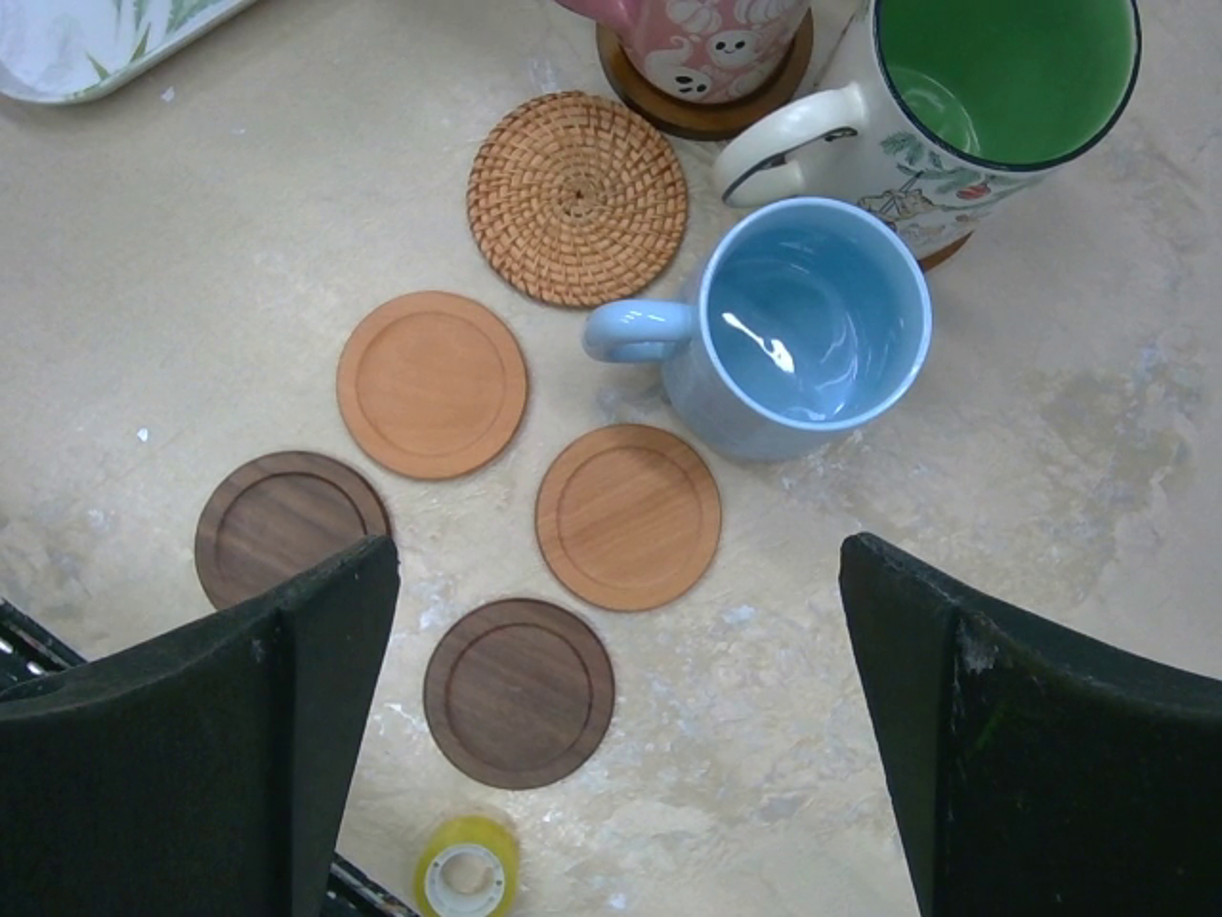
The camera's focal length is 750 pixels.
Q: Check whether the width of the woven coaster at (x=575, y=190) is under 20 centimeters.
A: Yes.
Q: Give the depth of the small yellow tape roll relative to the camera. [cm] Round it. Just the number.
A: 34
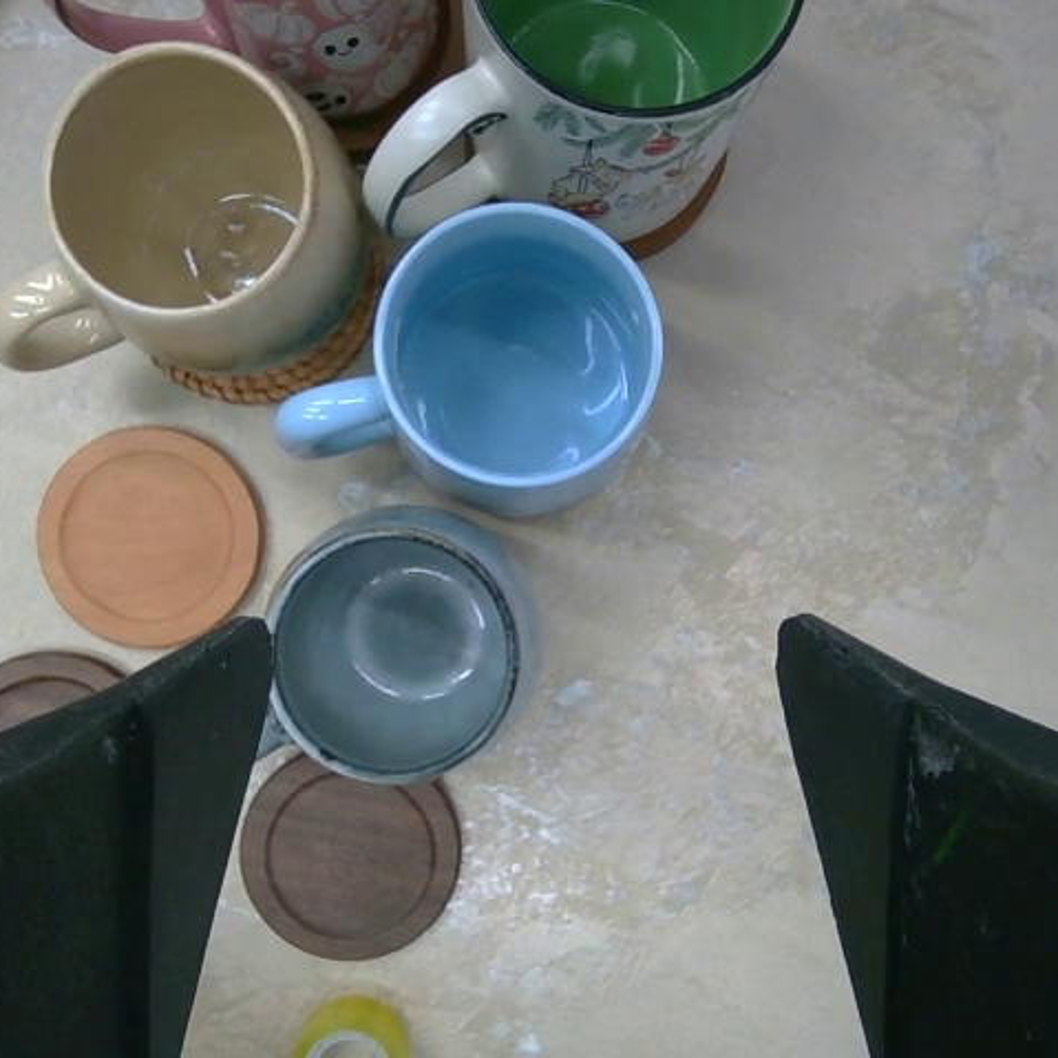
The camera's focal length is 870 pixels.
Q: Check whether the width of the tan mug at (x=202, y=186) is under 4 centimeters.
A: No.
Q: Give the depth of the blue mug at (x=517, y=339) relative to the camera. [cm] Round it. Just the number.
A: 35
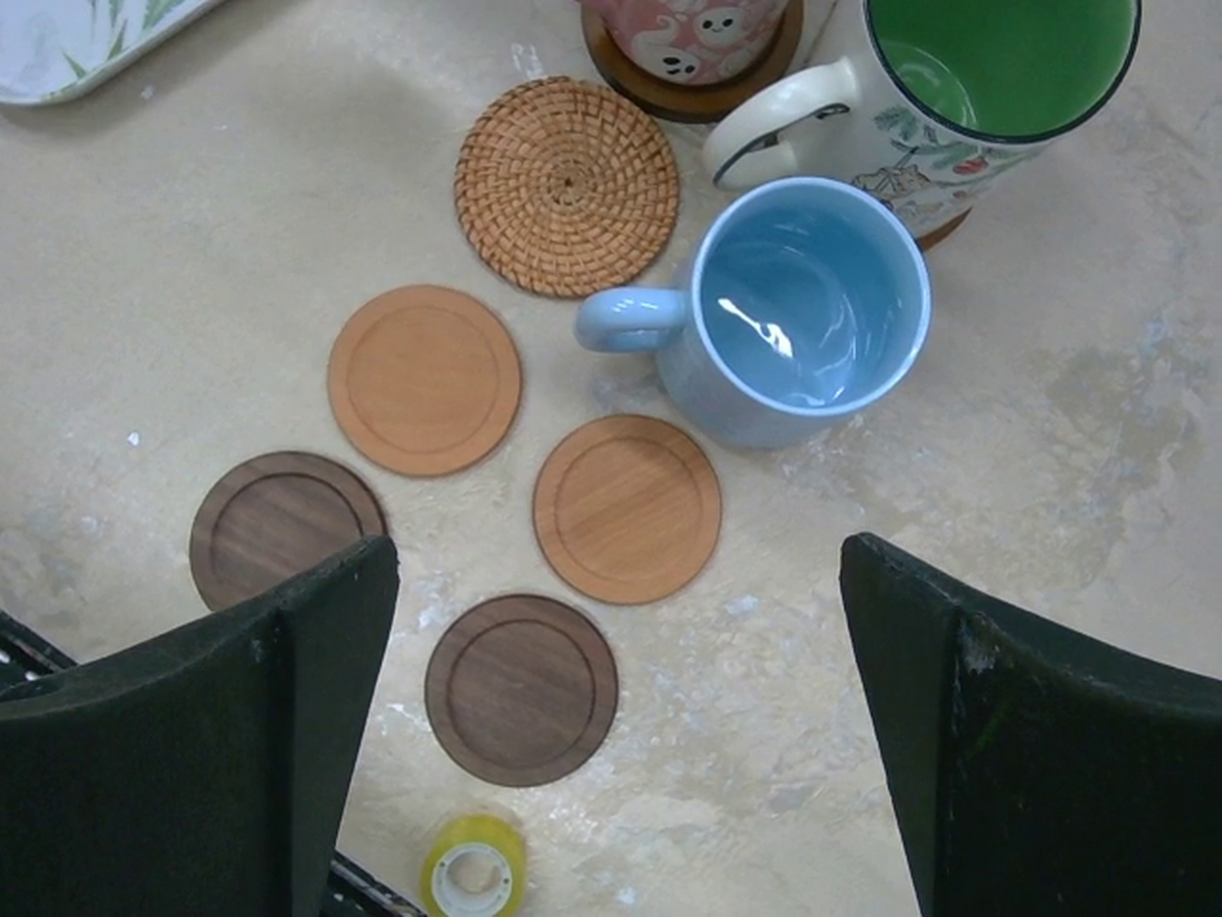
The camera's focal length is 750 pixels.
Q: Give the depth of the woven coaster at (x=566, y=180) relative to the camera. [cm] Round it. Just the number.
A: 36
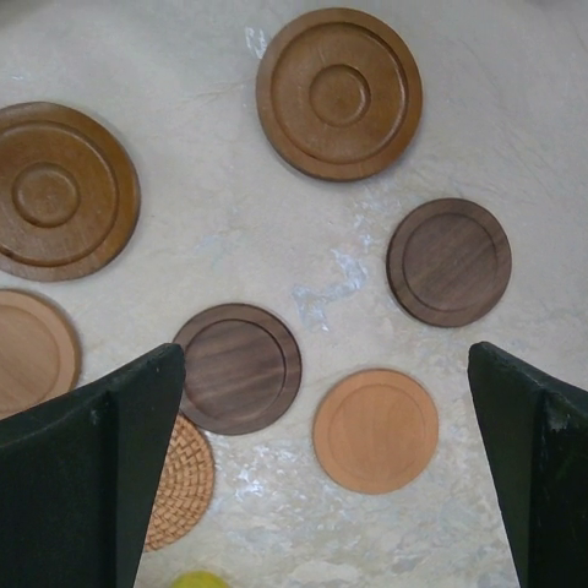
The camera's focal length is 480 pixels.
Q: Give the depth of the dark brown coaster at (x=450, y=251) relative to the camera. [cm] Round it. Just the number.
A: 33
